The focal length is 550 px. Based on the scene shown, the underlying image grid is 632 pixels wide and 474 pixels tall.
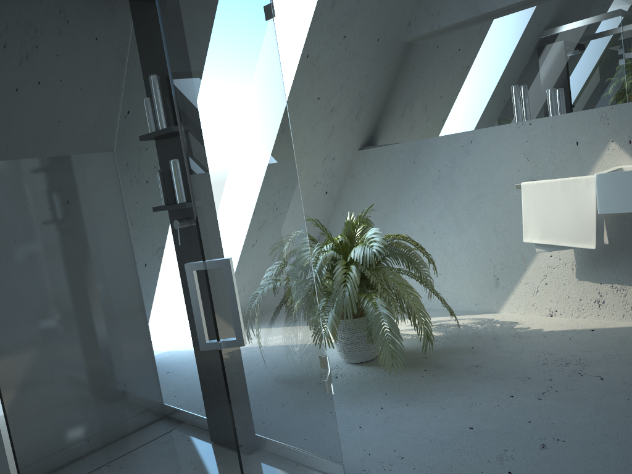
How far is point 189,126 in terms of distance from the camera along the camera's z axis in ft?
2.94

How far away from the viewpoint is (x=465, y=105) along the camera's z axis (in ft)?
12.1

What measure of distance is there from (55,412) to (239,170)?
1.87 metres

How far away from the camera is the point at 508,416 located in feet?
7.45

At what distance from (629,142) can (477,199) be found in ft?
3.10

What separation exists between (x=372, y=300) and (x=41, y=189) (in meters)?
1.62

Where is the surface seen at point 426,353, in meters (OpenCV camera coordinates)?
(0.63, 0.67, 3.12)

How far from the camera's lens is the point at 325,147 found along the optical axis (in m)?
3.89

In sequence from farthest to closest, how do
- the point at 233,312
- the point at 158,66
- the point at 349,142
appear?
the point at 349,142 > the point at 158,66 > the point at 233,312

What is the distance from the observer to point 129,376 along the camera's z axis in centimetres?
270

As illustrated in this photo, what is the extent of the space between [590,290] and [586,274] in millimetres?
95

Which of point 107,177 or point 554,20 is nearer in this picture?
point 107,177

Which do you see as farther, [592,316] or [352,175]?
[352,175]

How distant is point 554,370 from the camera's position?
8.69ft

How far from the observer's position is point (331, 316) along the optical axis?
8.91 ft

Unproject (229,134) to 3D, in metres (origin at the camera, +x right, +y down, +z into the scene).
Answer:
(-0.18, -0.21, 1.12)

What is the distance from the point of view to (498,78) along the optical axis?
3490 millimetres

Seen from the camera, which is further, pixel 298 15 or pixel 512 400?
pixel 298 15

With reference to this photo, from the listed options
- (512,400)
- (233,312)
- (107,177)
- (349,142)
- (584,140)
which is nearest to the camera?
(233,312)

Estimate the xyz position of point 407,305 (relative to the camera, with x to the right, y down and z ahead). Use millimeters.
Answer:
(487, 362, 2908)

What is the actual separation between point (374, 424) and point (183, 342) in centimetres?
95

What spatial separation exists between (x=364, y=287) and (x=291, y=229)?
1.44 m

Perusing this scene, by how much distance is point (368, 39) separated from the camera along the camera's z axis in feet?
11.6
